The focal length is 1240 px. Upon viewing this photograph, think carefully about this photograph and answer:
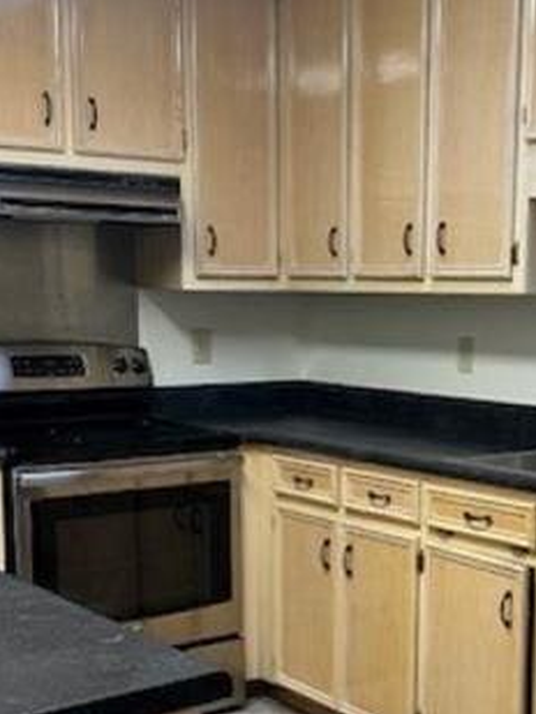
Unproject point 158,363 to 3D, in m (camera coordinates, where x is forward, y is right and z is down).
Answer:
(4.40, -0.38, 0.03)

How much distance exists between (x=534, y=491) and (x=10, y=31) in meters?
2.01

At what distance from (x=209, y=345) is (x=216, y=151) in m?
0.72

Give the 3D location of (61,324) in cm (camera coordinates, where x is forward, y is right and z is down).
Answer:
(421, -68, -10)

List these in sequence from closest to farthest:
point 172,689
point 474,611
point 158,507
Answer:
1. point 172,689
2. point 474,611
3. point 158,507

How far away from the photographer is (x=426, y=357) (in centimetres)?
416

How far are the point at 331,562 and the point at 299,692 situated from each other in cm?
48

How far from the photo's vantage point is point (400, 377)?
4.27 metres

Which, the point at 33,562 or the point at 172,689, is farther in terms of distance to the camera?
the point at 33,562

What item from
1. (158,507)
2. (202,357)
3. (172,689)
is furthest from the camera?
(202,357)

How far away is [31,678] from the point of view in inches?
53.4

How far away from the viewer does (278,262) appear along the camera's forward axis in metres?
4.29

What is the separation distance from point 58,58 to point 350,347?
1.40m

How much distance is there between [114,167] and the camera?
3.94 meters

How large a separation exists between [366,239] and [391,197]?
17 centimetres

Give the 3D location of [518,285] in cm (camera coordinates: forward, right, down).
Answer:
(341, 69, -19)

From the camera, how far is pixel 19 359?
13.3 ft

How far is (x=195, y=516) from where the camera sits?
3828mm

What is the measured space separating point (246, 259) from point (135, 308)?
1.42 ft

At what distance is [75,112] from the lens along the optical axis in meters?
3.87

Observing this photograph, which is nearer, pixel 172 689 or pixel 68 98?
pixel 172 689

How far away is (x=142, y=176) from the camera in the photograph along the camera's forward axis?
3978 mm

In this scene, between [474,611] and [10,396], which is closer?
[474,611]
